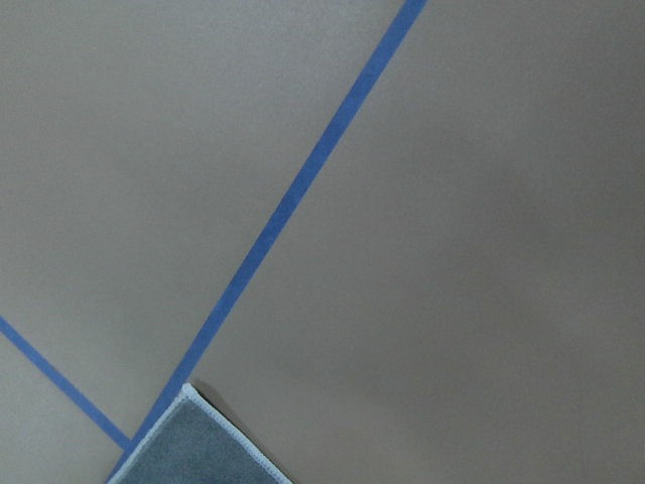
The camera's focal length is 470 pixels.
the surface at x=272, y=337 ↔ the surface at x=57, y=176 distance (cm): 19.2
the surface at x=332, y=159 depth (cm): 26.5
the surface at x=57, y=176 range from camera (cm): 32.6
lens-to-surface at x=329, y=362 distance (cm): 27.4
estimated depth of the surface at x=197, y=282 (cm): 29.7
